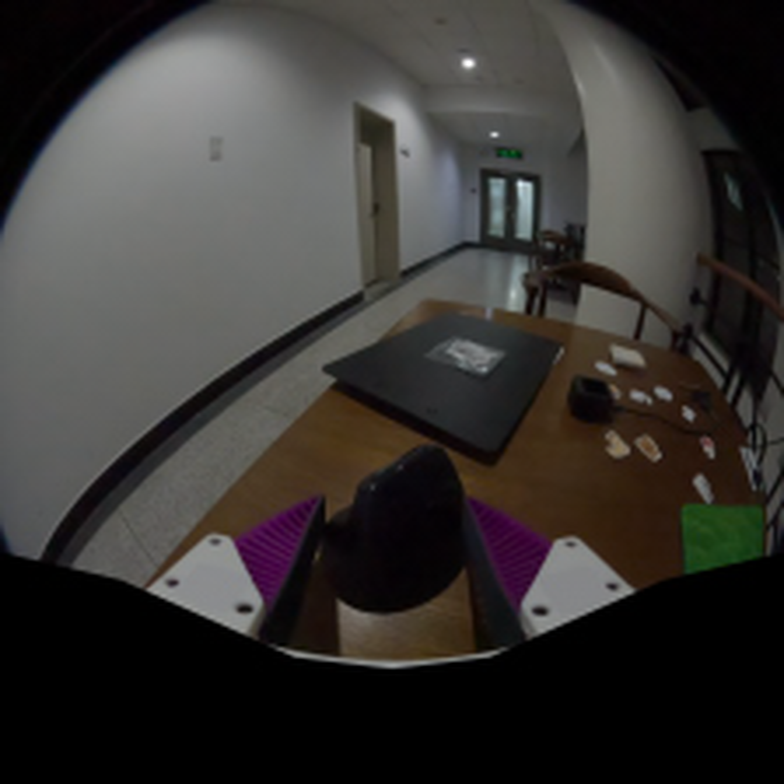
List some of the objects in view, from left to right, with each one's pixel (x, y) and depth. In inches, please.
black flat board: [393, 372], 14.2 in
clear plastic packet: [477, 358], 15.4 in
glass double door: [509, 215], 205.4 in
wooden chair: [537, 285], 32.3 in
wooden chair: [551, 246], 146.1 in
black square device: [589, 400], 11.2 in
white box: [624, 358], 15.3 in

